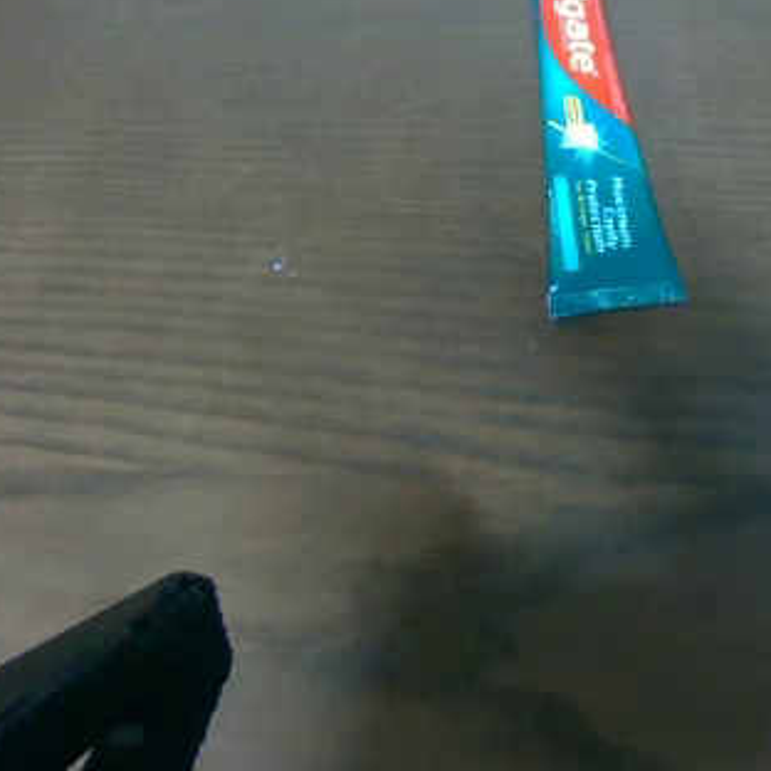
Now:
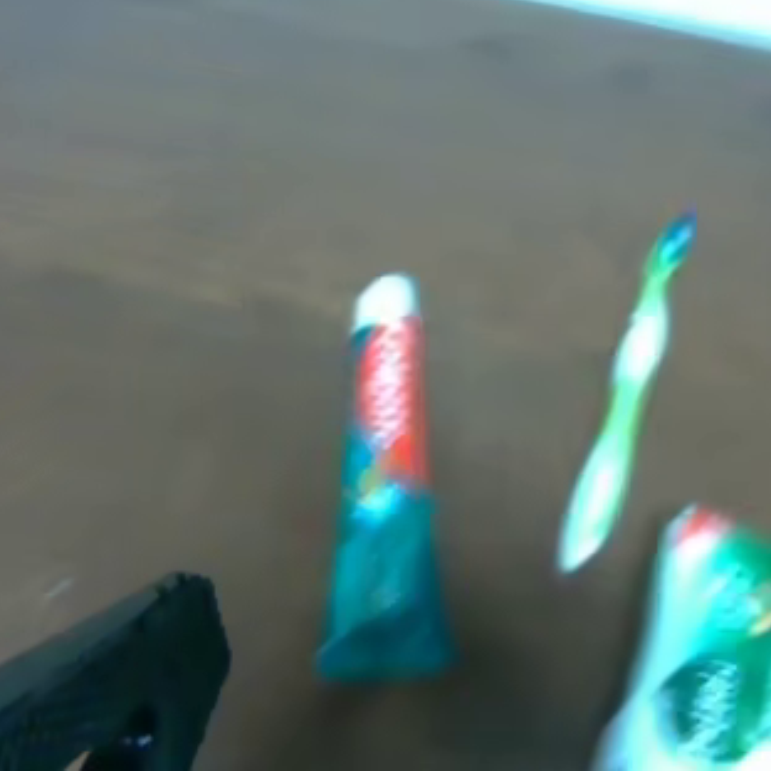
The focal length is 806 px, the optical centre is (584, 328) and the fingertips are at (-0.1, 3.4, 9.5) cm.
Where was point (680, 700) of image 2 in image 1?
out of view
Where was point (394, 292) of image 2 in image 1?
out of view
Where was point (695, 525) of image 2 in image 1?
out of view
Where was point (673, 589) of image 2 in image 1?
out of view
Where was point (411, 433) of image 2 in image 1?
[606, 55]
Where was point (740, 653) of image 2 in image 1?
out of view
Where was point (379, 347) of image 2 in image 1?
out of view
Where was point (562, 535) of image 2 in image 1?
out of view
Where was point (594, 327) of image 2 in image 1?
out of view
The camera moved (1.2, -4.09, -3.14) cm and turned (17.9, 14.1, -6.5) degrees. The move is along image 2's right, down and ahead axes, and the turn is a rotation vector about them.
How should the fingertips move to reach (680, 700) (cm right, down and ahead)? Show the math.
In image 1: out of view, so can't triangulate
Depth by eye: about 21.0 cm
Right of the camera = (x - centre x) * depth / focal length = (680 - 584) * 21.0 / 806 = 2.5 cm
Down from the camera = (y - centre y) * depth / focal length = (700 - 328) * 21.0 / 806 = 9.7 cm
Offset = (right, down, depth) - fingertips = (2.5, 9.7, 21.0) - (-0.1, 3.4, 9.5) = (2.6, 6.3, 11.5) cm
Between the fingers? no
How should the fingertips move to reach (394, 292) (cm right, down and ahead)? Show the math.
In image 1: out of view, so can't triangulate
Depth by eye: about 30.8 cm
Right of the camera = (x - centre x) * depth / focal length = (394 - 584) * 30.8 / 806 = -7.3 cm
Down from the camera = (y - centre y) * depth / focal length = (292 - 328) * 30.8 / 806 = -1.4 cm
Offset = (right, down, depth) - fingertips = (-7.3, -1.4, 30.8) - (-0.1, 3.4, 9.5) = (-7.2, -4.8, 21.3) cm
Between the fingers? no
